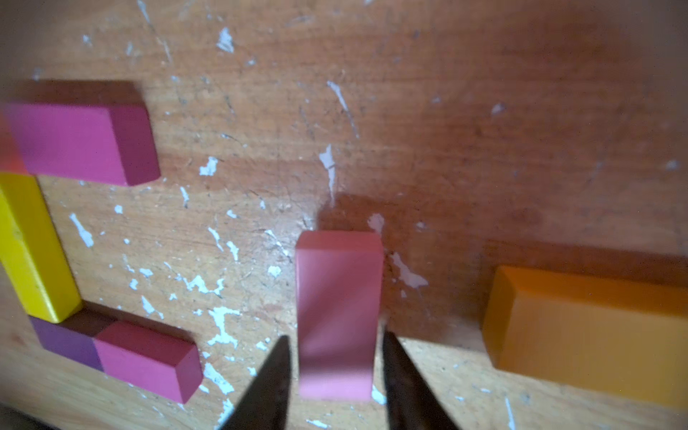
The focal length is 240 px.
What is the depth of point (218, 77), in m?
0.091
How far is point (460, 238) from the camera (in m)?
0.086
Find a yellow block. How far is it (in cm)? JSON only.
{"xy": [586, 332], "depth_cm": 6.9}
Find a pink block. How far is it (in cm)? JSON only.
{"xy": [340, 258], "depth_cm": 7.6}
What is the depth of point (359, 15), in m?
0.074
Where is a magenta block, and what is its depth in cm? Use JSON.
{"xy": [94, 144], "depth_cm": 9.5}
